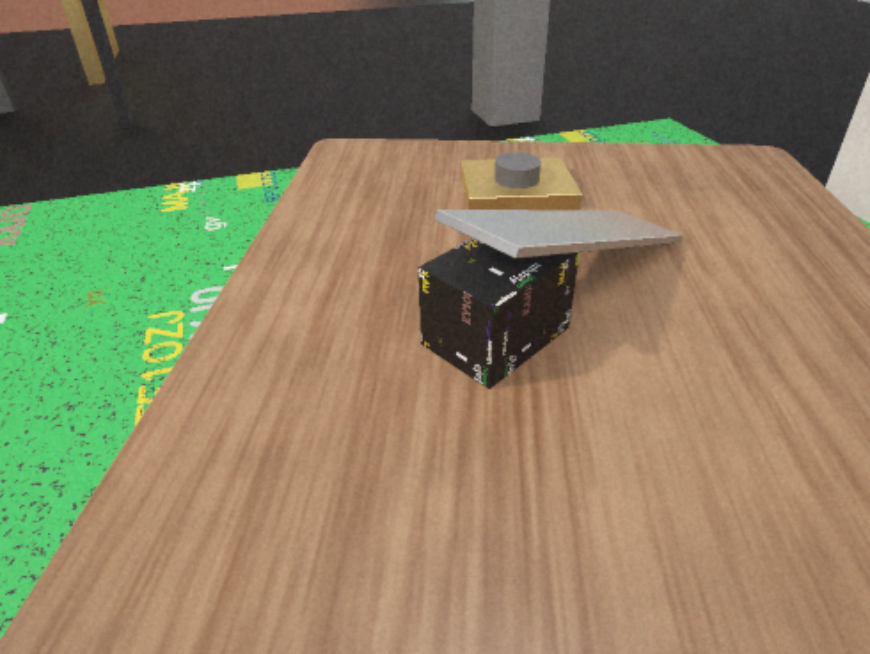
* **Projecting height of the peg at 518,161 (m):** 0.014
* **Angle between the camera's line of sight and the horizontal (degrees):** 39
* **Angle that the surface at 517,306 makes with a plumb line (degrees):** 1
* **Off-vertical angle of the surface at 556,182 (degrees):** 90
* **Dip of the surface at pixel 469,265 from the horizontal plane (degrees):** 0
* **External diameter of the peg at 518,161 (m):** 0.034
